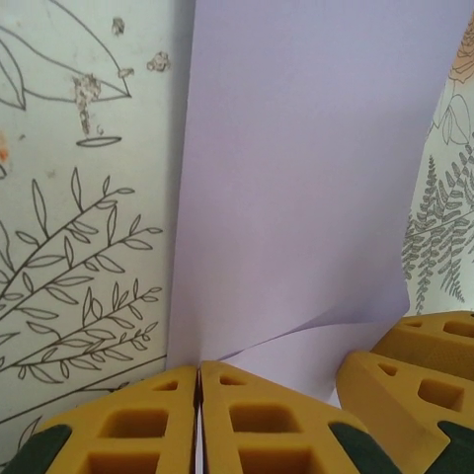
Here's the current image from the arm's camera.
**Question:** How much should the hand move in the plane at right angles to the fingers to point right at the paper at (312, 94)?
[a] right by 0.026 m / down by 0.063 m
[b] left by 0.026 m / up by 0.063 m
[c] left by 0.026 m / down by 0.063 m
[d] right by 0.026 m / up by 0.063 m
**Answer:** [d]

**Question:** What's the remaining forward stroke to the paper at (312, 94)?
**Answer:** 0.027 m

